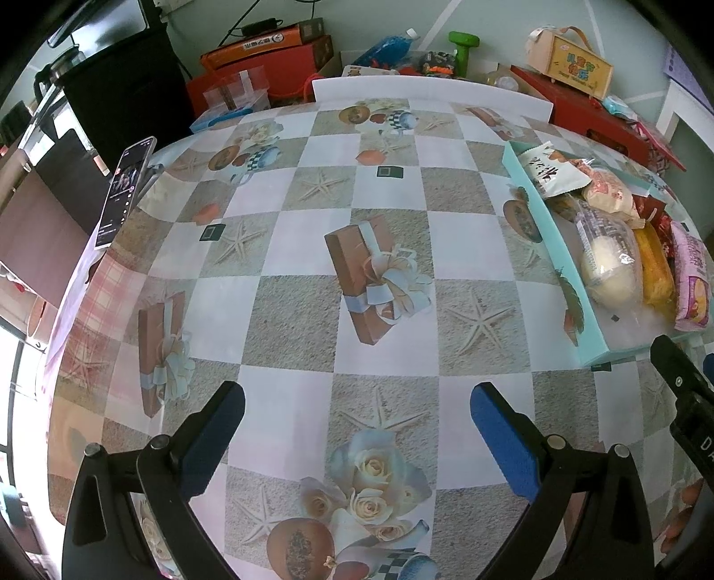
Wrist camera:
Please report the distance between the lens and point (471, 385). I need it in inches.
5.7
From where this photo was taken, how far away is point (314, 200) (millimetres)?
222
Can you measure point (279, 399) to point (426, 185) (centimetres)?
20.8
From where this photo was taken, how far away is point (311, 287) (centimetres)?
18.3
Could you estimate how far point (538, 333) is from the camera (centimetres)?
15.3
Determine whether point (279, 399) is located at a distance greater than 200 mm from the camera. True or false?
false
